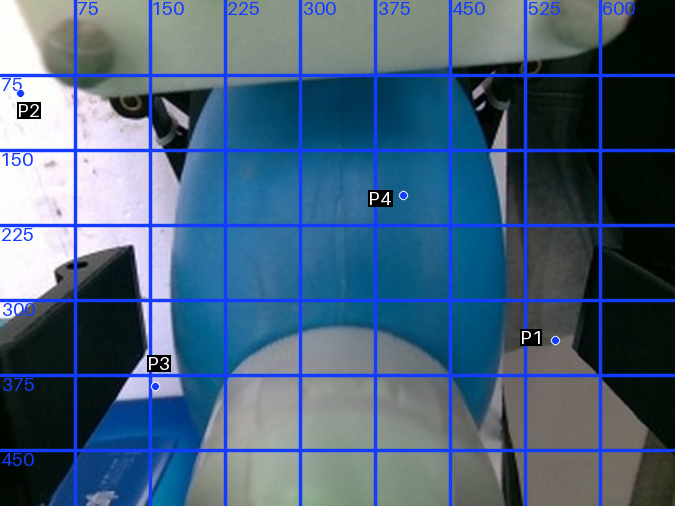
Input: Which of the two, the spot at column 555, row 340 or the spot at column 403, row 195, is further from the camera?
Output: the spot at column 555, row 340
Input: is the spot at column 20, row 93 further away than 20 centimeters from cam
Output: yes
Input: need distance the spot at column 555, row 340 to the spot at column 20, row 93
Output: 47.5 centimeters
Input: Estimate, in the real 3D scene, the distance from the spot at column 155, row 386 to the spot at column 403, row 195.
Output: 31.8 centimeters
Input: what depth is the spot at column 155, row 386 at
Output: 34.4 centimeters
